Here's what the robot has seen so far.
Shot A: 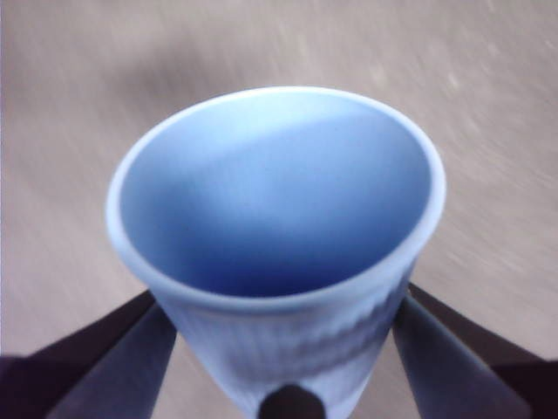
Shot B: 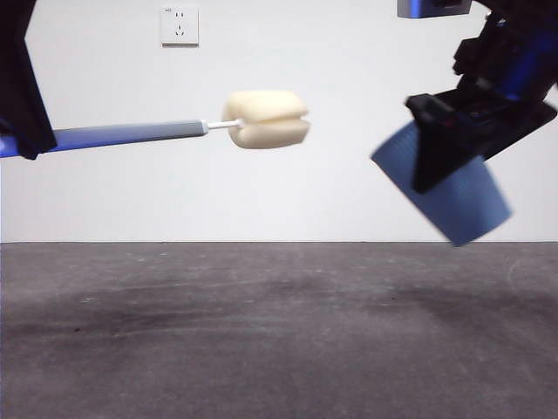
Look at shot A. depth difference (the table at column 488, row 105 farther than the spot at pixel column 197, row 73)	9.7 cm
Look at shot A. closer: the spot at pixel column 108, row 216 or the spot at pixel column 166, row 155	the spot at pixel column 108, row 216
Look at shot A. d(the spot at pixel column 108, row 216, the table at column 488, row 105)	40.3 cm
